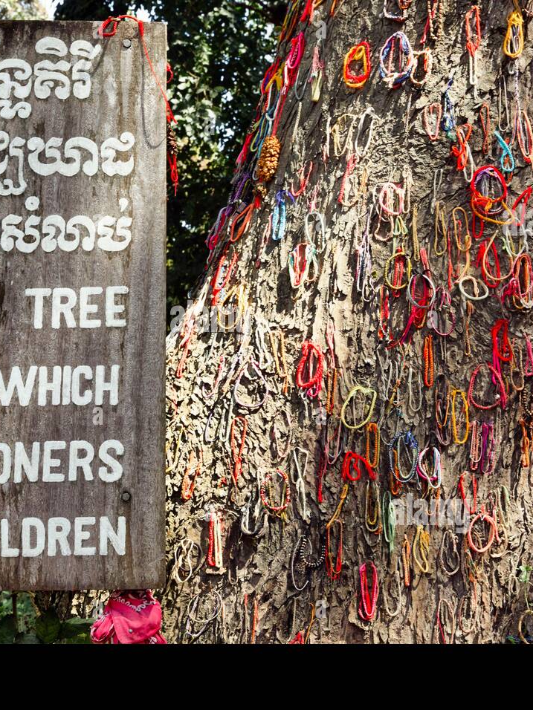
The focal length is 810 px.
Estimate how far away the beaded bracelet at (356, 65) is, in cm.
238.7
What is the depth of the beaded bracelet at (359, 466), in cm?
226.2
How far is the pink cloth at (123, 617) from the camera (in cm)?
227.7
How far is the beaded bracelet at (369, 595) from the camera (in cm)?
223.8
